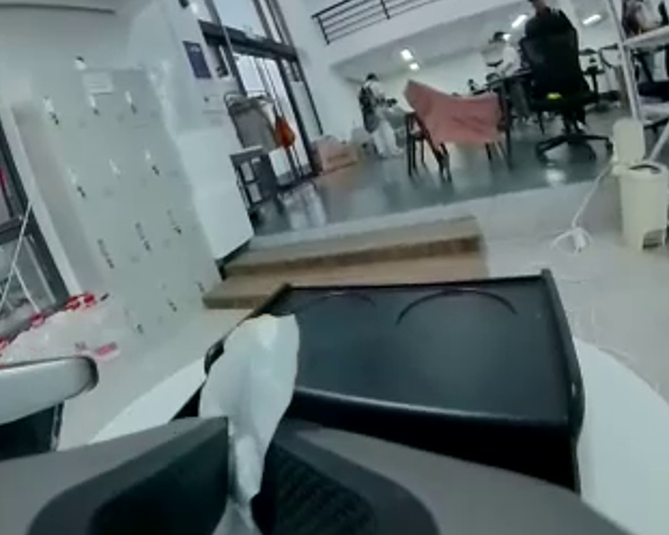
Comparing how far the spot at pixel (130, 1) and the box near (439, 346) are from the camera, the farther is the spot at pixel (130, 1).
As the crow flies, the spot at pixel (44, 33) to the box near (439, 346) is 301 centimeters.
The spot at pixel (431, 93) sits 249 centimeters from the camera.
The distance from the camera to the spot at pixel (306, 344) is 26 centimeters.
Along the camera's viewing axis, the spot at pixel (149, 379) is 151 centimeters out.
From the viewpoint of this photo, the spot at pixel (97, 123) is 150 centimeters away.
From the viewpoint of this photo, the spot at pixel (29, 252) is 169 centimeters away.
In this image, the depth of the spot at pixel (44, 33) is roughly 140 centimeters.
